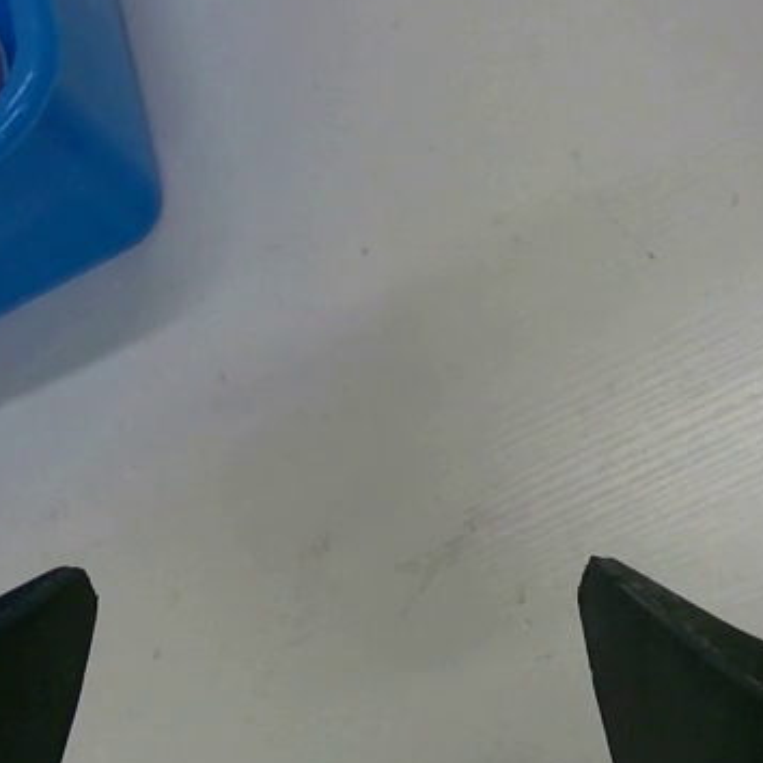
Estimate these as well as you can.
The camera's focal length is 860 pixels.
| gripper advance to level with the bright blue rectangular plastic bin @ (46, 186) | 25.5 centimetres |
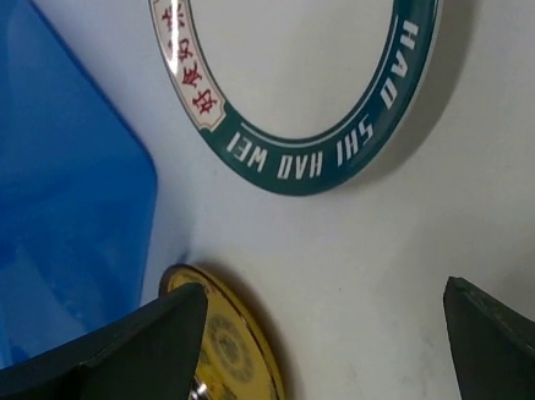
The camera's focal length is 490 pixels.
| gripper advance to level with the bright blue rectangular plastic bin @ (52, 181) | 13.0 centimetres |
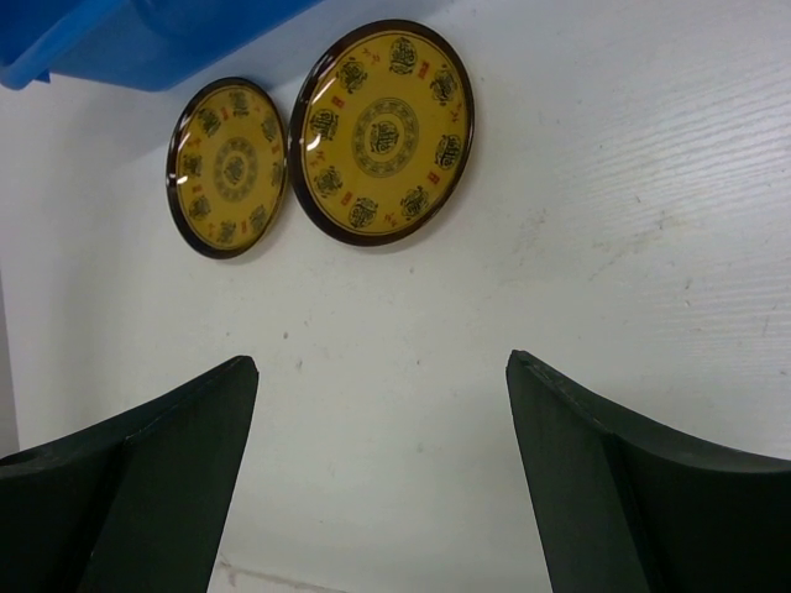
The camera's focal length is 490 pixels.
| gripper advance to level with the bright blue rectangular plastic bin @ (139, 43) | 30.7 centimetres |
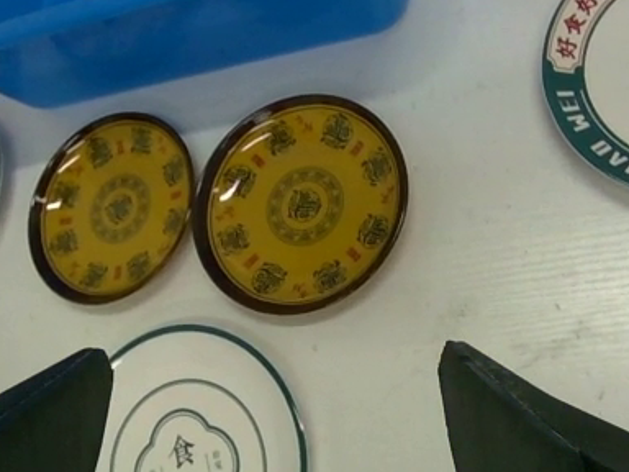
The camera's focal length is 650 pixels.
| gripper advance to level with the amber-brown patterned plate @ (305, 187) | 24.2 centimetres |
